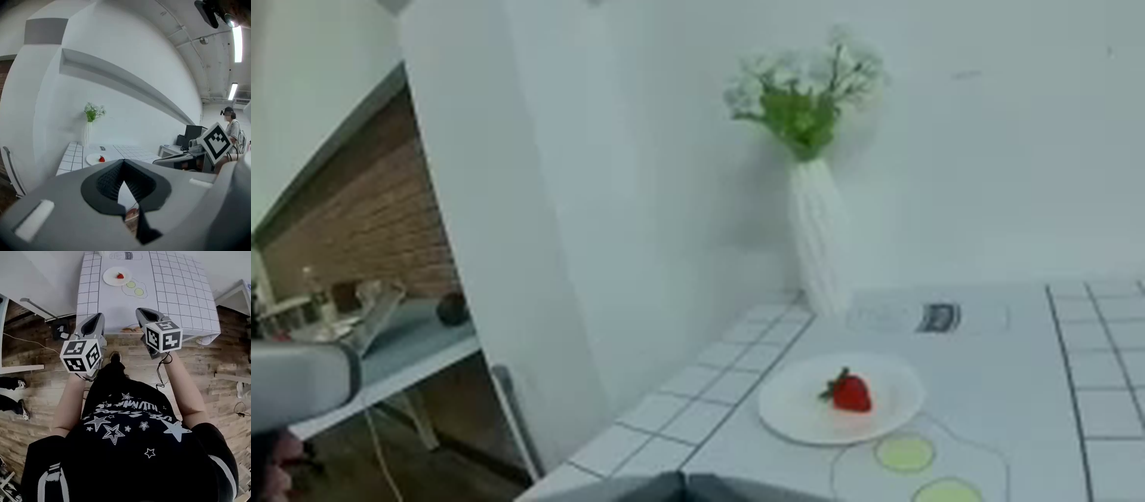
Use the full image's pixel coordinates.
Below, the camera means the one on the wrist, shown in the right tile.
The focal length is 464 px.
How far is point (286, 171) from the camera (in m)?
1.930
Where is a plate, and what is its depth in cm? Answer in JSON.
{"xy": [794, 417], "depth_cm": 39.5}
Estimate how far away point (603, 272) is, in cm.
78.8
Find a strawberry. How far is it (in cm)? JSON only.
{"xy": [847, 389], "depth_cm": 38.7}
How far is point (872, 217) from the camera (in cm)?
64.1
